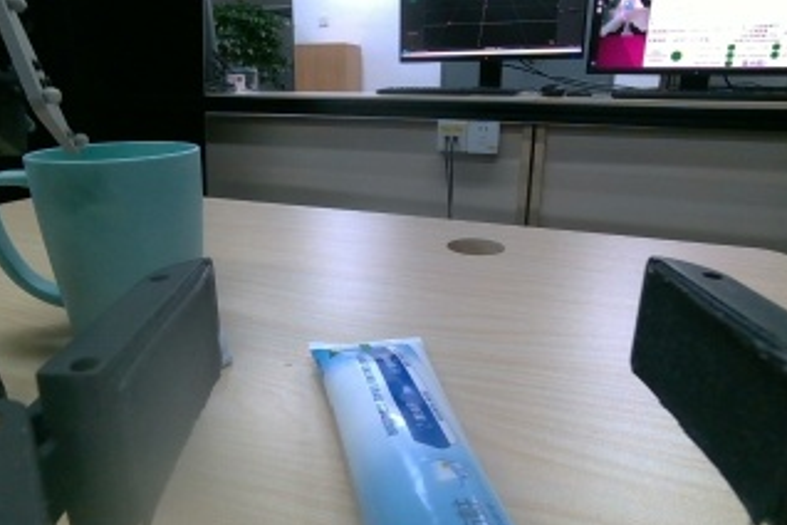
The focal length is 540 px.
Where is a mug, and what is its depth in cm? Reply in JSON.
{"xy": [117, 194], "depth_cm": 25.7}
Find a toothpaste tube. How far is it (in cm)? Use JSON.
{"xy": [429, 506], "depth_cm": 13.7}
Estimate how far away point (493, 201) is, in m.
1.498
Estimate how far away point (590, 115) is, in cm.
120.0
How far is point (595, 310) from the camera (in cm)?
33.2
